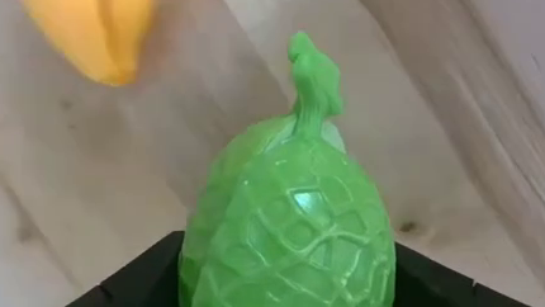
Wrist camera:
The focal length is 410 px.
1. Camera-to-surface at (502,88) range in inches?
4.7
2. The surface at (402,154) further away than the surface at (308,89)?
yes
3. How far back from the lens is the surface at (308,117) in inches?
3.4
